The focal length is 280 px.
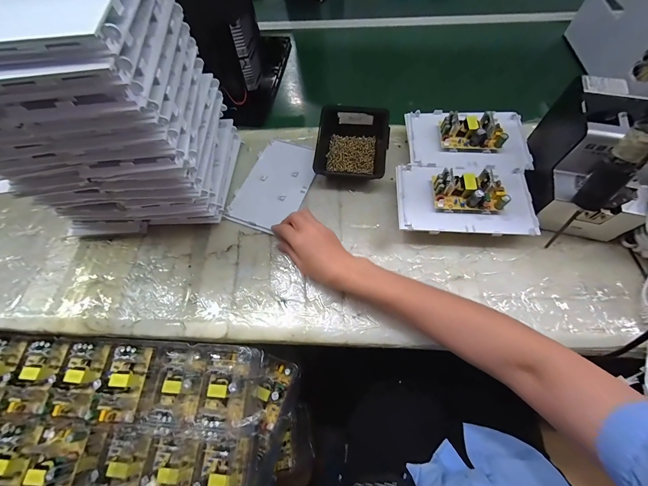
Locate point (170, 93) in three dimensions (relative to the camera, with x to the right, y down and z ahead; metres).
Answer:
(-0.171, -0.167, 0.310)

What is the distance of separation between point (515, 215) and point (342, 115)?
33.3cm

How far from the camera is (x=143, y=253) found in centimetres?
46.6

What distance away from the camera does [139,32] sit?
0.859 feet

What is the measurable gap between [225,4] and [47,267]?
0.570 metres

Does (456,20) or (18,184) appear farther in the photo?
(456,20)

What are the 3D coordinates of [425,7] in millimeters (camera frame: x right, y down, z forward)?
(377, -877, 1037)

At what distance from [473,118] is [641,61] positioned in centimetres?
35.7

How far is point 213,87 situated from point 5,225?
0.475m

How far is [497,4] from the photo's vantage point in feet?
3.254

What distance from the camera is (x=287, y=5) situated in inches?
34.94

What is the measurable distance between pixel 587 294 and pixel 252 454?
21.31 inches

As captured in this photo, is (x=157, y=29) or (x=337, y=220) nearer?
(x=157, y=29)

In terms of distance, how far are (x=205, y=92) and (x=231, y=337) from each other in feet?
1.187

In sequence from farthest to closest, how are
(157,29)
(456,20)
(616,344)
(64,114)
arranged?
(456,20)
(616,344)
(157,29)
(64,114)

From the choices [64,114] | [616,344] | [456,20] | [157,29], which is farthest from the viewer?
[456,20]

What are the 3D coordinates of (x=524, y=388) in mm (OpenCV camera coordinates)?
(211, 154, 293)

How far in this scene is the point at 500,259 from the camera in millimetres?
430

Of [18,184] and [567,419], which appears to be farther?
[18,184]

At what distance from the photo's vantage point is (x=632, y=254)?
1.381 feet

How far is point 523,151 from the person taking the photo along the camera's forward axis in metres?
0.473

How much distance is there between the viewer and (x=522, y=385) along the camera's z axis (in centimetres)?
29.5

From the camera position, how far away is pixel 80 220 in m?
0.460
